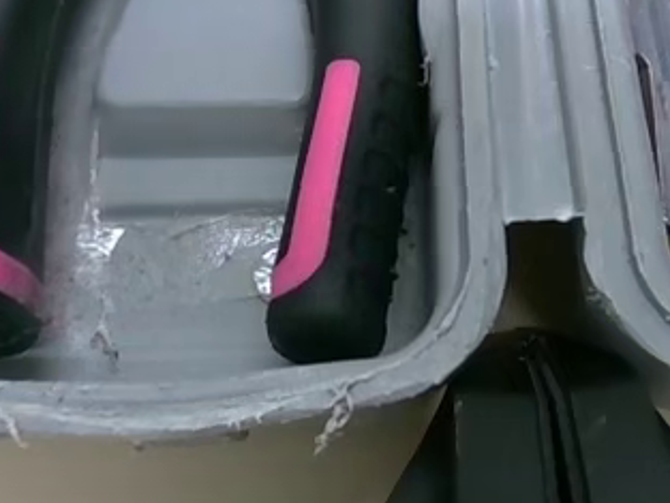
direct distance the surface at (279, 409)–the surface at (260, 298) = 2.1 cm
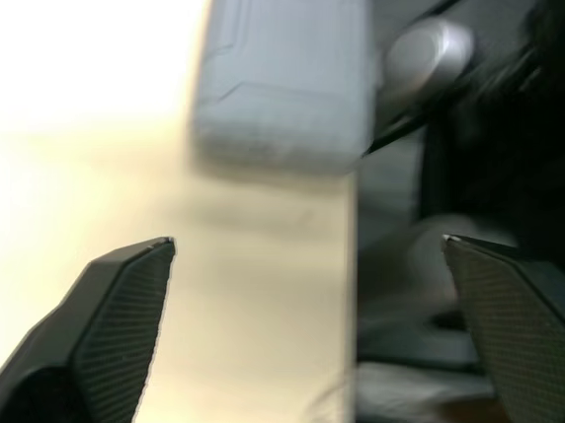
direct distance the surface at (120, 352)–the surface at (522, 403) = 7.4 cm
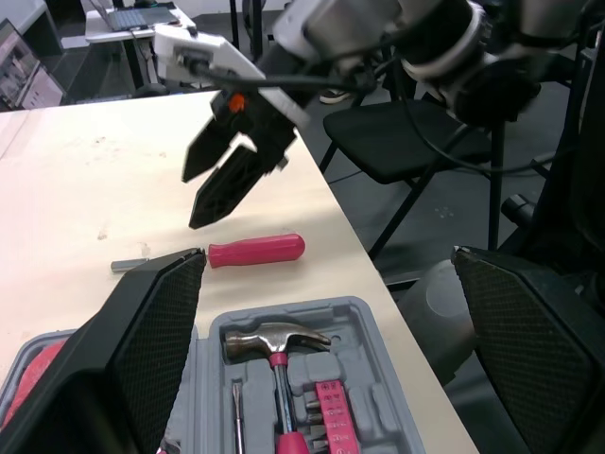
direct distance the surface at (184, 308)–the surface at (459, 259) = 7.2 cm
